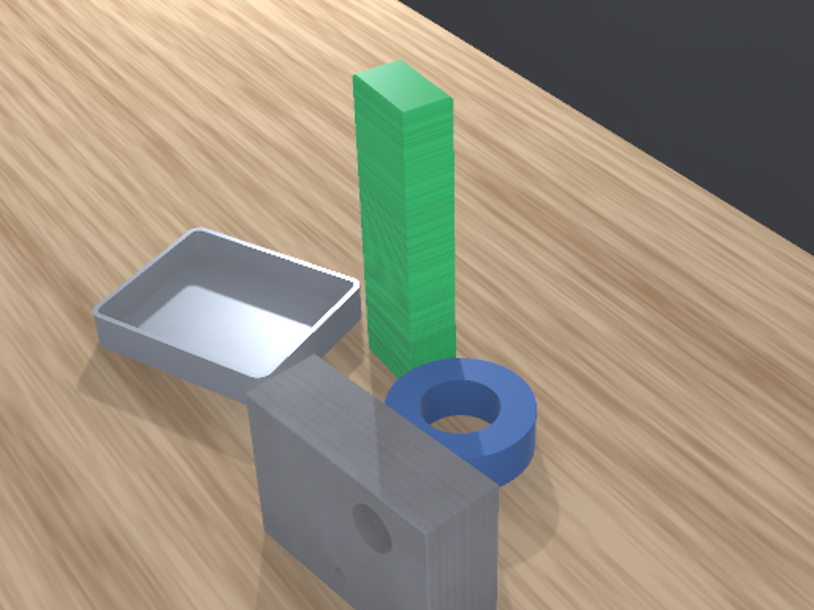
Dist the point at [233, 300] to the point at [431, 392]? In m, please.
0.123
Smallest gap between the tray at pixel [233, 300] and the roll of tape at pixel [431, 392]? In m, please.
0.048
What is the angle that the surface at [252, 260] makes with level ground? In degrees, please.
90
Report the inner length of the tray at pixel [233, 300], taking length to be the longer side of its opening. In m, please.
0.090
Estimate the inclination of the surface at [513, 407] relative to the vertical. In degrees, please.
90
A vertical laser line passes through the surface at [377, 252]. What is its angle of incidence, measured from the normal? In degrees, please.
90
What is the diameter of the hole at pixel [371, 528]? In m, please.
0.019
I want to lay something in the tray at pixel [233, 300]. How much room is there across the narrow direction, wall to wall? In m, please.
0.073
